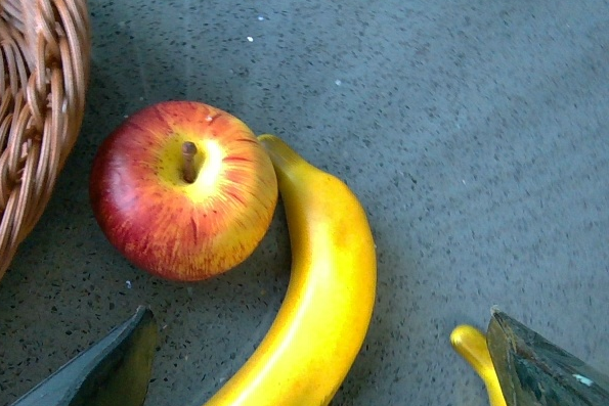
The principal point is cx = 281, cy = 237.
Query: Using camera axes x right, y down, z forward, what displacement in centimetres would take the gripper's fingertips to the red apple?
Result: (-4.3, -3.8, 4.5)
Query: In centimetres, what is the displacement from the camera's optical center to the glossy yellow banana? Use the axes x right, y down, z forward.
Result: (2.2, 2.0, 17.4)
